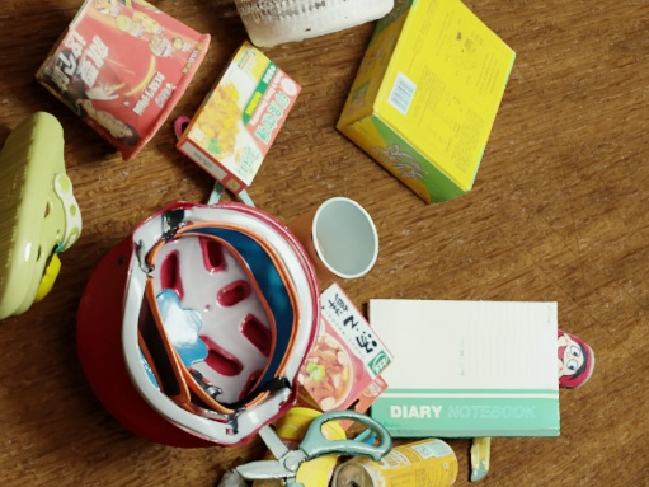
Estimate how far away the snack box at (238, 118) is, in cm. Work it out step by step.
Edges: (279, 68), (207, 172)
Actual size ≈ 12.6 cm
Apparent size = √((279 - 207)² + (172 - 68)²) = 126 px
Focal length ≈ 1170 px
Depth = focal length · actual size / apparent size = 1170 · 12.6 / 126 = 117.0 cm
